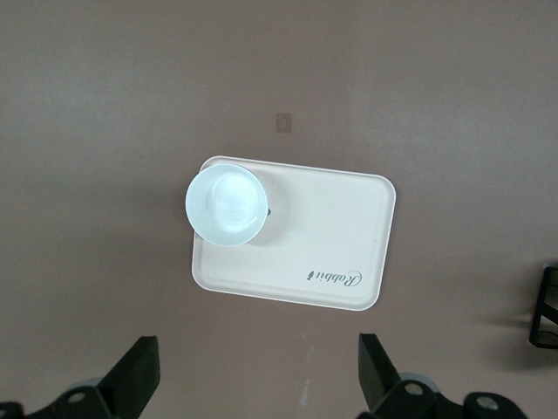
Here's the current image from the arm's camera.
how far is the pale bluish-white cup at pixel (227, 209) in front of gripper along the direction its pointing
0.368 meters

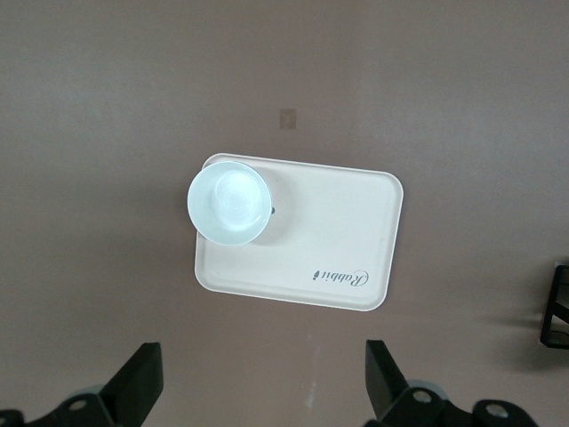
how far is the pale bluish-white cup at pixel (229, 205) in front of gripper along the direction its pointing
0.366 meters

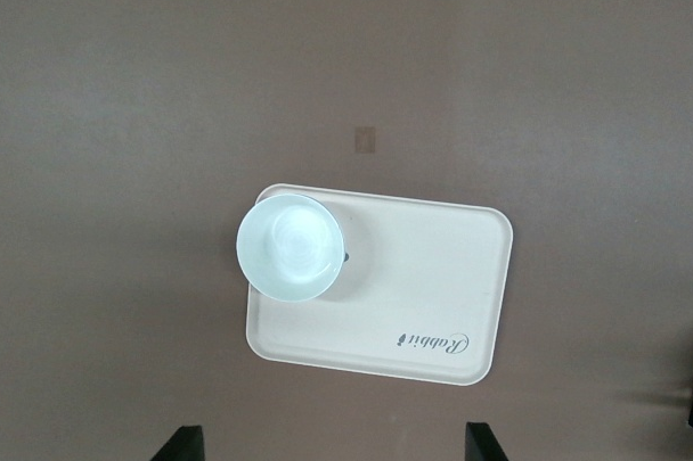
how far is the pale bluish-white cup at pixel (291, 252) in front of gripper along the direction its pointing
0.367 meters

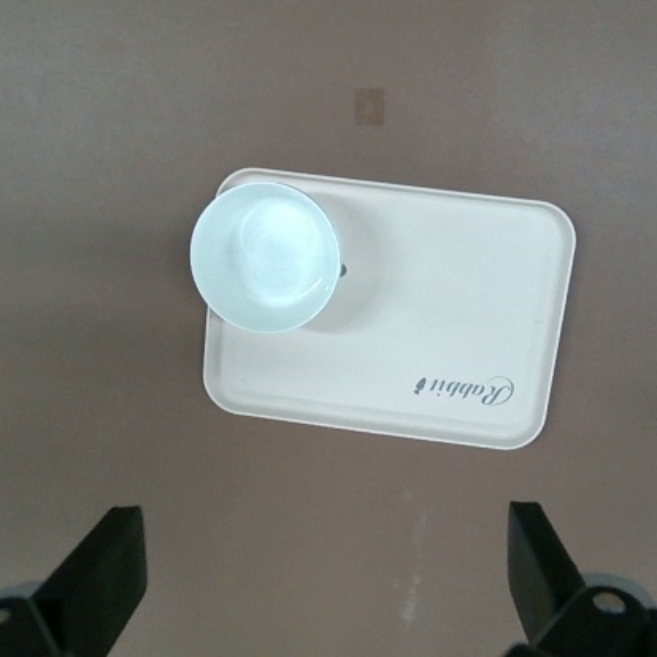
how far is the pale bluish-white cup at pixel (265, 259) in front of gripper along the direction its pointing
0.366 meters

